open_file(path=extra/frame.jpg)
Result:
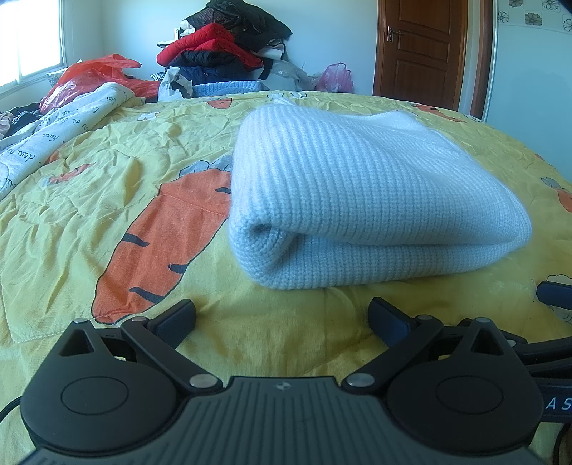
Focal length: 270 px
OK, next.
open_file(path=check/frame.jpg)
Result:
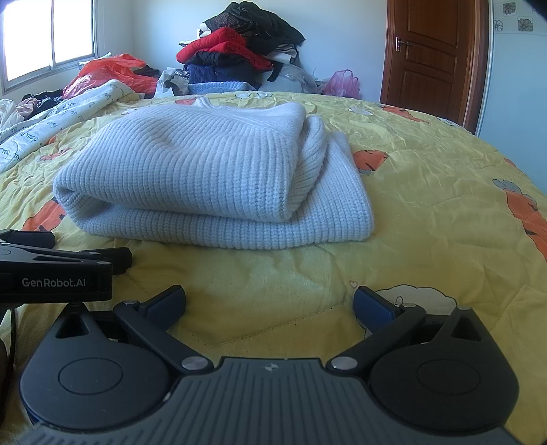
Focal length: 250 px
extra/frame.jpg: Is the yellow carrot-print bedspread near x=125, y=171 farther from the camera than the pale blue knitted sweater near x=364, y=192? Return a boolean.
True
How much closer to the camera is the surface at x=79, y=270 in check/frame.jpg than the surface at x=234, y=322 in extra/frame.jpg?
4.9 centimetres.
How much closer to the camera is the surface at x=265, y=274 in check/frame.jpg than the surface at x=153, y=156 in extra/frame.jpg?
15.8 centimetres.
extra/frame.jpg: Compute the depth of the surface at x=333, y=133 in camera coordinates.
15.0 centimetres.
